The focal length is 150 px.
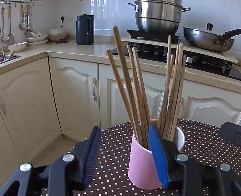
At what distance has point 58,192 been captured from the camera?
52 millimetres

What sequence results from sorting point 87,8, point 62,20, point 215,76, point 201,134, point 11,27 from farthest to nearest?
point 62,20, point 87,8, point 11,27, point 215,76, point 201,134

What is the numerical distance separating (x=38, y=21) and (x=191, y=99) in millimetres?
1530

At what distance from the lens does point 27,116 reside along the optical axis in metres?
0.825

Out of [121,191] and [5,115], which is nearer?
[121,191]

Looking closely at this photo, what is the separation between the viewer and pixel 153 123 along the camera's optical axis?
248 millimetres

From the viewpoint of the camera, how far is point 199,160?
0.287m

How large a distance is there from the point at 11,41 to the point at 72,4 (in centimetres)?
73.0

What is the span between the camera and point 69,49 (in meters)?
0.889

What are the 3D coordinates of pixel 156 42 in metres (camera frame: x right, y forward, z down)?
(0.181, 0.697, -0.279)

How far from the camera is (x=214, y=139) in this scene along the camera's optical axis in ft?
1.128

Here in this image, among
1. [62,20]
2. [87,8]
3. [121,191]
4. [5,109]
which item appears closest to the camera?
[121,191]

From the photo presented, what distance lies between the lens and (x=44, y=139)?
1011mm

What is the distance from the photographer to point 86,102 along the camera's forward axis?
0.910 meters

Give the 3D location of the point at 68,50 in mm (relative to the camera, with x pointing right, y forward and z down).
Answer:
(-336, 872, -302)

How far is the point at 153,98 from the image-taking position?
70.0 cm

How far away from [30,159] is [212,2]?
180.0cm

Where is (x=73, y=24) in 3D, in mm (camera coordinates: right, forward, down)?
(-498, 1364, -760)

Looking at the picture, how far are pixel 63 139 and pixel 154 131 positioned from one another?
127.2 centimetres

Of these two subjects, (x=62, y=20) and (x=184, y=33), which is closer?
(x=184, y=33)

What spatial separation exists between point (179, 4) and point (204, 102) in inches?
22.04

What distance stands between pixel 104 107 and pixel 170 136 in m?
0.650
